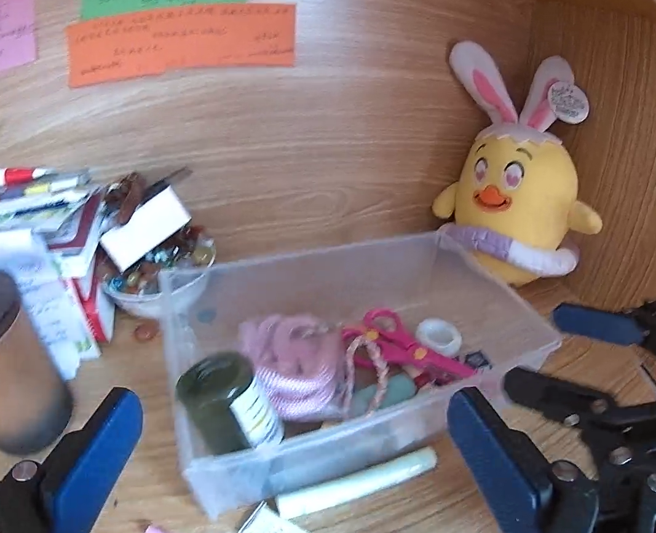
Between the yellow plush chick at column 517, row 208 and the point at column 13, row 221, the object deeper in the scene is the yellow plush chick at column 517, row 208.
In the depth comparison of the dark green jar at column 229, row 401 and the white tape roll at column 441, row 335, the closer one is the dark green jar.
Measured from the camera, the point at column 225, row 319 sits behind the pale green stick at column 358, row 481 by 0.104 m.
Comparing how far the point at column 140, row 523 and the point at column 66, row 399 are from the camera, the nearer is the point at column 140, row 523.
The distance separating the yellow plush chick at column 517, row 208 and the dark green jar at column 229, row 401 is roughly 0.324 m.
